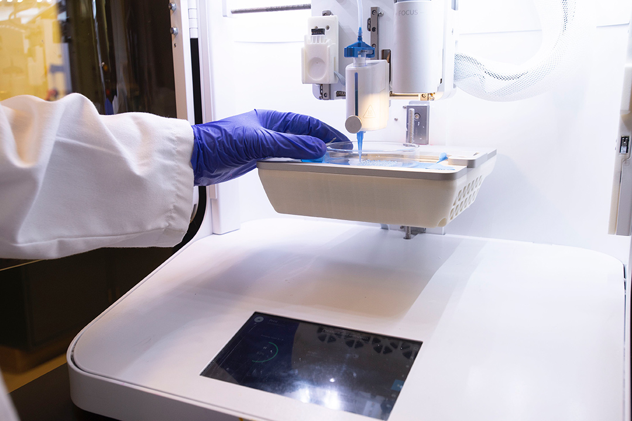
point-to-point distance the blue nitrile glove at column 255, row 142–the metal bracket at column 374, row 28 ... 0.17 m
the metal bracket at column 374, row 28 aperture needed ... 0.01 m
breadth of the white machine housing at column 320, row 50 ... 0.04 m
longest extent of the metal bracket at column 374, row 28 ... 0.05 m
the white machine housing at column 320, row 50 → the clear petri dish lid at column 371, row 148 length ... 0.12 m
